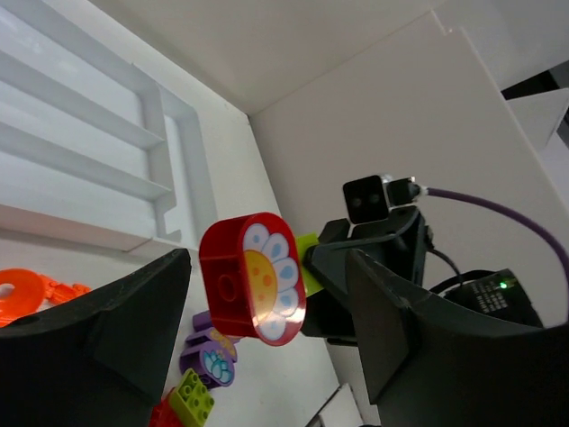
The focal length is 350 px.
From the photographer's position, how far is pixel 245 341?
1.706 feet

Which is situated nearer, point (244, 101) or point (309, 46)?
point (309, 46)

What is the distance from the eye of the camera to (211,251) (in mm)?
167

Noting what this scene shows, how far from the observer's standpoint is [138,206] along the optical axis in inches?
16.91

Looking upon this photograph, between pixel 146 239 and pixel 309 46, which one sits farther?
pixel 309 46

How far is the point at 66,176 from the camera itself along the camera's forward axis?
358 mm

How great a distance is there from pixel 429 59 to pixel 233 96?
1.537 feet

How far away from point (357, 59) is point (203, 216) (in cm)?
60.5

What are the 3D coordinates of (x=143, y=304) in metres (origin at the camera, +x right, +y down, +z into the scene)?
(-0.039, 0.025, 0.097)

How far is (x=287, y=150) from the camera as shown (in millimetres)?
922

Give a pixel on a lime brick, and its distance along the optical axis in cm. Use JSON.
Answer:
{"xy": [192, 402], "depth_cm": 33.1}

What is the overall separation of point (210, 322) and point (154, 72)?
43.2 centimetres

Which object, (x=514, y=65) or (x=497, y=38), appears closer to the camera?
(x=497, y=38)

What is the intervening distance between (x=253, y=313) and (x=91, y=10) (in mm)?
566

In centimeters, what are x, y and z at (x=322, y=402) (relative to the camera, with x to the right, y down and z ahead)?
(7.2, 35.6, 65.6)

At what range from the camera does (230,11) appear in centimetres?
64.1

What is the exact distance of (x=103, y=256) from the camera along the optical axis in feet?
1.19

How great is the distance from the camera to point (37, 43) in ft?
1.30
